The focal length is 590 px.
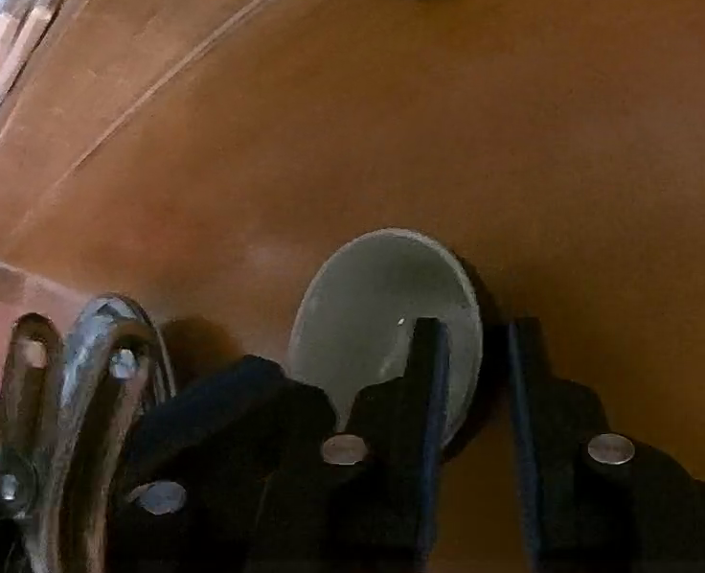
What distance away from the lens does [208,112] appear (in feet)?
1.028

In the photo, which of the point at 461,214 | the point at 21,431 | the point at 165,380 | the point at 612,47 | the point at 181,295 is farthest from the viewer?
the point at 181,295

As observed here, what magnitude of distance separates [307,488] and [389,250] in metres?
0.081

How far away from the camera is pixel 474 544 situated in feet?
0.465

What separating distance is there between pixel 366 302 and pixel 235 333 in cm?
10.1

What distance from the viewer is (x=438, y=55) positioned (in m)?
0.193

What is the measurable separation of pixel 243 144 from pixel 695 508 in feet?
0.820

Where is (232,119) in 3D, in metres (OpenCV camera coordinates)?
(-0.063, -0.082, 0.289)

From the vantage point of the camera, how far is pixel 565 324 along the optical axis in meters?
0.138

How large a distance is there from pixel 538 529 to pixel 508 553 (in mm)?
77

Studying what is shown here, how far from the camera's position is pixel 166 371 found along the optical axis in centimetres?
23.2

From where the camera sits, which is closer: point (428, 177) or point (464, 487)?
point (464, 487)

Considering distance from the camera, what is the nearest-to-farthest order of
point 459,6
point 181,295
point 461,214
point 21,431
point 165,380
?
point 21,431, point 461,214, point 459,6, point 165,380, point 181,295

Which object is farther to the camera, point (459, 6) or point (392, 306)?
point (459, 6)

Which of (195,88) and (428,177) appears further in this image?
(195,88)

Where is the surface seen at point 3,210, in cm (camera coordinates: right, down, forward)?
(-41.5, -6.7, 60.2)

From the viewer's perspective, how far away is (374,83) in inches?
8.43

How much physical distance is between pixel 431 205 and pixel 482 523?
9.5 cm

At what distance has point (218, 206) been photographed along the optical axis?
0.899 feet

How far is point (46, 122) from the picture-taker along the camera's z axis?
0.434m

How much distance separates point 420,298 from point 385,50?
114 mm

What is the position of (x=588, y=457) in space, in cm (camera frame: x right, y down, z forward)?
(3.1, 2.5, 7.5)

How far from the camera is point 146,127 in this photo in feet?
1.260
